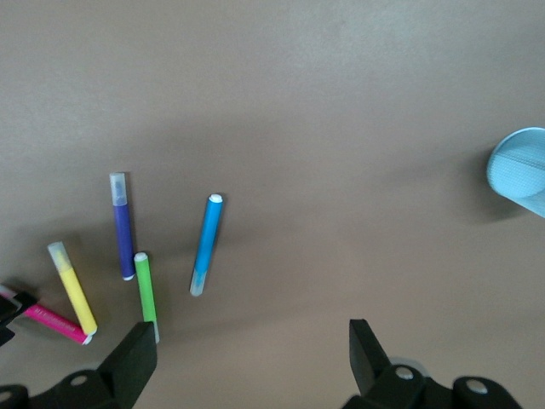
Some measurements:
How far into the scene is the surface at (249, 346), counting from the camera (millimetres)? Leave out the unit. 454
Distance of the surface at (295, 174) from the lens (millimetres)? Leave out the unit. 374
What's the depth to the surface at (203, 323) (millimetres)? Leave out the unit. 441
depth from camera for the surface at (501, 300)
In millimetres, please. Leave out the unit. 434
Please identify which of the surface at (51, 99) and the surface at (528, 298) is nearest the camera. surface at (51, 99)
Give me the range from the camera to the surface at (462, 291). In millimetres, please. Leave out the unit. 428
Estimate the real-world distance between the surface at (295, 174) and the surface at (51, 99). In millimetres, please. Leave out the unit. 272
